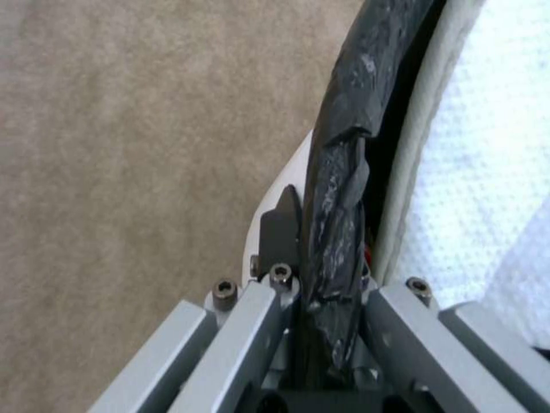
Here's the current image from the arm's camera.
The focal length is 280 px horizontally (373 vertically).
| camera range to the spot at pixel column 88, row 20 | 42 cm. |
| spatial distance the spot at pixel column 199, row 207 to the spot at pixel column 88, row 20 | 28 cm. |
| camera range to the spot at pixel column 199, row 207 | 40 cm. |
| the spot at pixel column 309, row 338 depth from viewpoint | 8 cm. |
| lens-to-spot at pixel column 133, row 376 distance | 6 cm. |
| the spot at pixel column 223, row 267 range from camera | 38 cm. |
